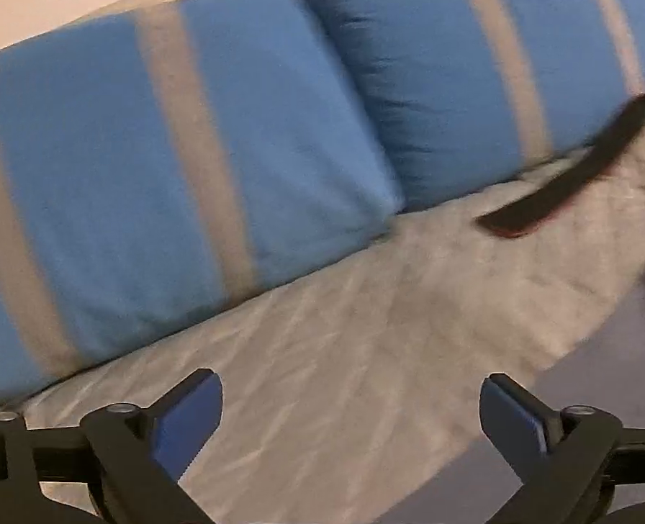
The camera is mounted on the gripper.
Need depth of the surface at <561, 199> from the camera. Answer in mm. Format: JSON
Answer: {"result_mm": 569}
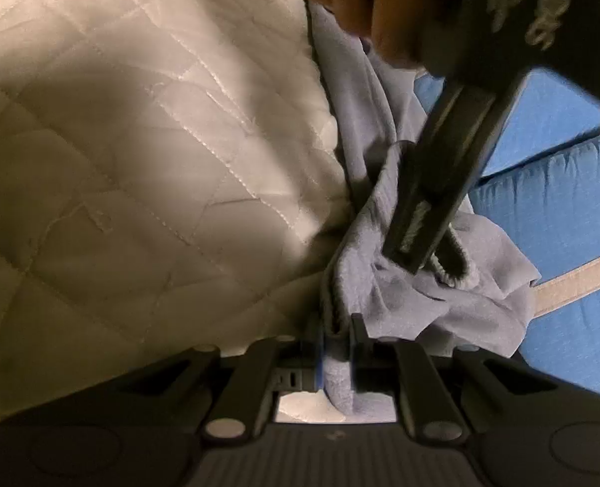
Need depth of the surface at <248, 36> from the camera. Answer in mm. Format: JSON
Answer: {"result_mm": 217}
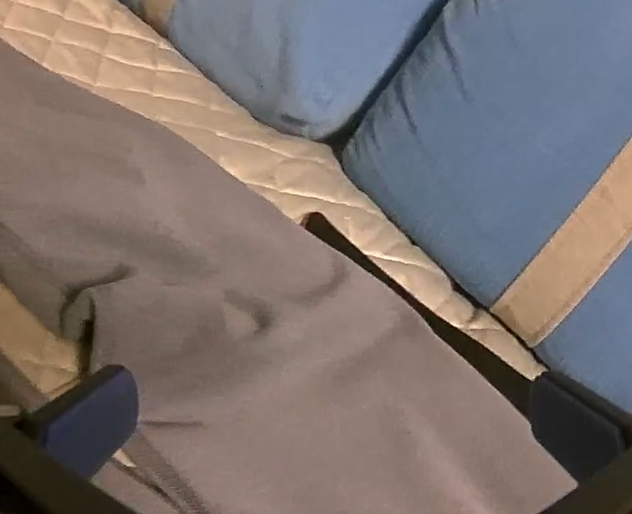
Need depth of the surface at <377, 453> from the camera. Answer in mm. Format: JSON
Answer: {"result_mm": 295}
